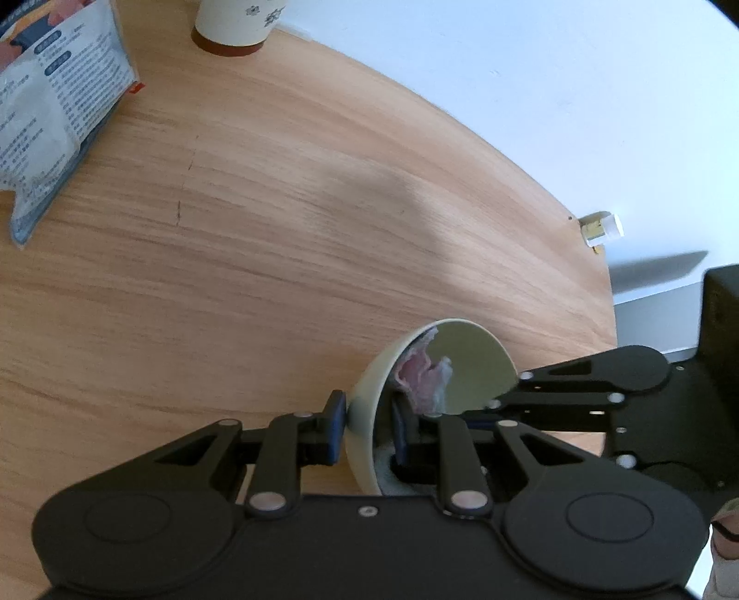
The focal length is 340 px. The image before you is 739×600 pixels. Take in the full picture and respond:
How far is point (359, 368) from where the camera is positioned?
0.220 m

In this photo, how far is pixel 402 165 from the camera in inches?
11.09

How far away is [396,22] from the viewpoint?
0.773 ft

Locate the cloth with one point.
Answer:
[427,376]

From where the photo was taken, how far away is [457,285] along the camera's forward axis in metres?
0.288

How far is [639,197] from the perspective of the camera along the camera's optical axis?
40.7 cm

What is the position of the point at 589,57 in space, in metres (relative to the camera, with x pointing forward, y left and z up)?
(0.221, -0.224, 0.261)

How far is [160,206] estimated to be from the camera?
16.6 centimetres

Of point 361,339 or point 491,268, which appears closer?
point 361,339

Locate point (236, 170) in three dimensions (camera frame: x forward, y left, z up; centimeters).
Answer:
(19.7, 8.6, 9.3)

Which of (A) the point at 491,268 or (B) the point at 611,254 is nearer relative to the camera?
(A) the point at 491,268

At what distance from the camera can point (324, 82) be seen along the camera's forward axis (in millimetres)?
253

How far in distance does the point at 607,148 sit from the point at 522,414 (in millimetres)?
406

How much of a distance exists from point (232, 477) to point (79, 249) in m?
0.156

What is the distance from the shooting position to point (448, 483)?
2.54 inches

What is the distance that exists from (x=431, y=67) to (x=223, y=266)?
0.948ft

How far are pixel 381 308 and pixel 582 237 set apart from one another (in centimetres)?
46.3
